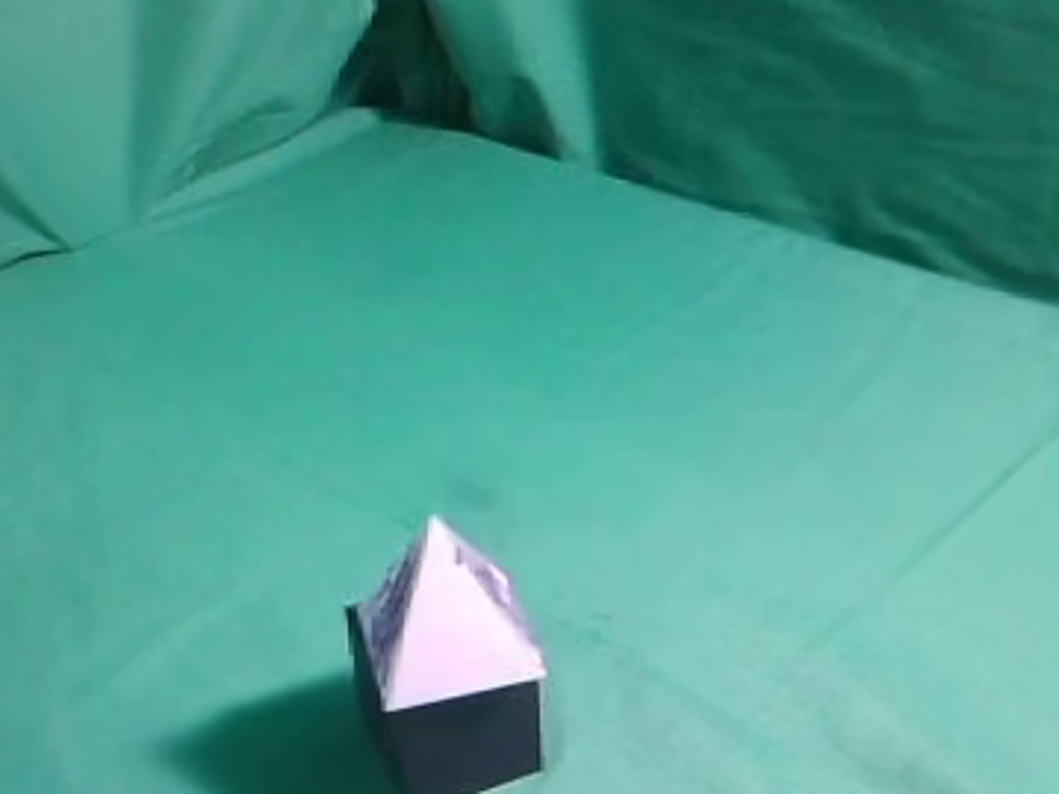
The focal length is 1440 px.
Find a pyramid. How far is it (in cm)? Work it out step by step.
Location: (446, 650)
Endpoints: (403, 558), (494, 785)
Apparent size = sqrt((494 - 403)^2 + (785 - 558)^2) = 245 px
True size: about 9.5 cm
Distance from the camera = focal length * true size / apparent size = 1440 * 9.5 / 245 = 55.8 cm
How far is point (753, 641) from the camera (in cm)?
60.1
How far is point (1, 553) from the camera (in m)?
0.725
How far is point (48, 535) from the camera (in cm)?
73.0
